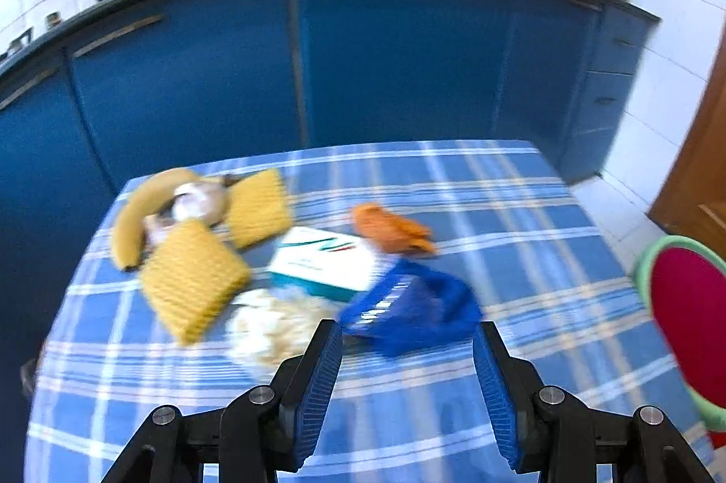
[request] For a person standing where the camera is and facing the same way, which hand, left or right, is farther from the sponge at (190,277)?
[reply] right
[request] If the image were rotated 180 degrees, which side would the sponge be on, left or right?
[reply] right
